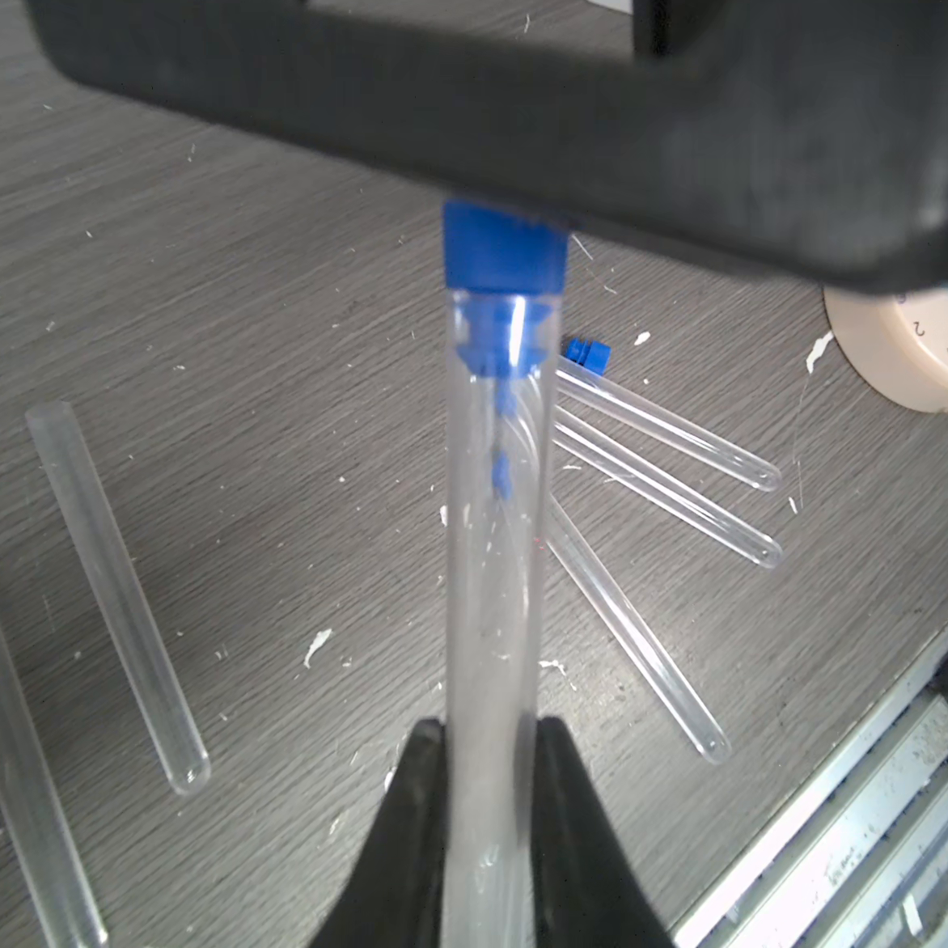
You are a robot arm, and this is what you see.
fingertip proximity the beige alarm clock @ (947, 349) or the test tube @ (52, 420): test tube
